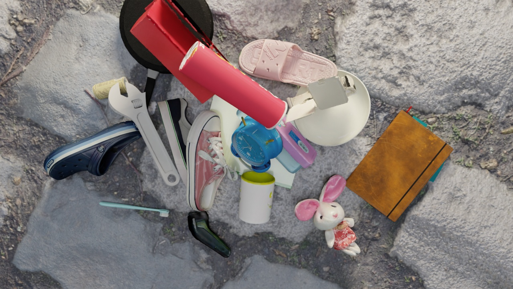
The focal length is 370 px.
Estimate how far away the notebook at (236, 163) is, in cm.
92.3
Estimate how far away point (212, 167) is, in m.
0.815
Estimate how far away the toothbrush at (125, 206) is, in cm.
94.3
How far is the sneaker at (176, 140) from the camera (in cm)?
89.5
